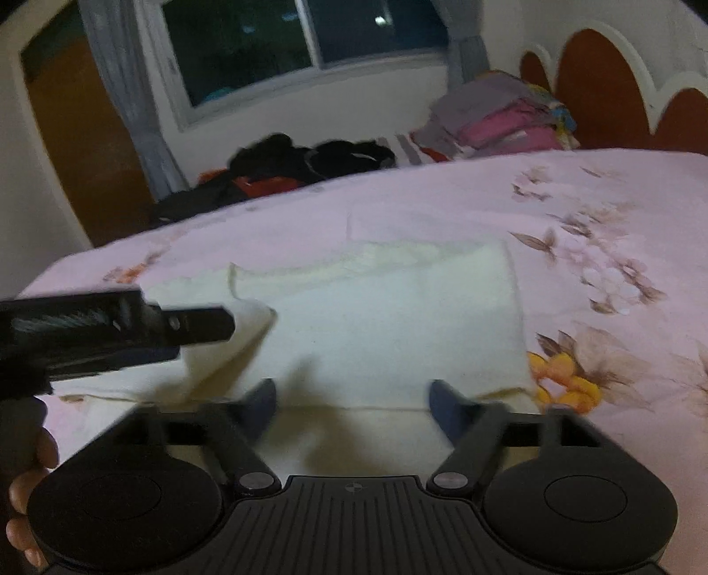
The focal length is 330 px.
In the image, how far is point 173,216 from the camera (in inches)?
40.97

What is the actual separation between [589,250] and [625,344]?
118 millimetres

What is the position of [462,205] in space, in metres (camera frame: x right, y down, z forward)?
(0.129, -0.117, 0.357)

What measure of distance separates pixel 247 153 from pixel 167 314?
1441 millimetres

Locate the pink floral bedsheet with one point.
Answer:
(598, 212)

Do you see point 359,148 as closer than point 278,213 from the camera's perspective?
No

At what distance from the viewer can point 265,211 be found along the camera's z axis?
0.452 metres

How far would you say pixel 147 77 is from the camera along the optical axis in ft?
4.320

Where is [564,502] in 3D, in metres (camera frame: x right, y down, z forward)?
(0.040, 0.037, 0.044)

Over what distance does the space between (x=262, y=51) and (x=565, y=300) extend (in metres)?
1.970

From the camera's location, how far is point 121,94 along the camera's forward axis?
1252 millimetres

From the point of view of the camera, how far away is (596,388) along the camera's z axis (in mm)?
167

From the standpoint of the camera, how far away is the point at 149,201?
184.7 centimetres

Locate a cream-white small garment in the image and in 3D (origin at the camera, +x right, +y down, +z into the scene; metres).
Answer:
(390,310), at (0.030, 0.003, 0.251)

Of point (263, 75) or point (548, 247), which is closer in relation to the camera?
point (548, 247)

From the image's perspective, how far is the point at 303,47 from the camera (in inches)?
55.35

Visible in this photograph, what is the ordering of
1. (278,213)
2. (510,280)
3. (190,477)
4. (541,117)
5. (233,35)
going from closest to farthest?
(190,477)
(510,280)
(278,213)
(541,117)
(233,35)

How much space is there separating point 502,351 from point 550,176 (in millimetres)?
325

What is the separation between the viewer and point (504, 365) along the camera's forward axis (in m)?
0.192
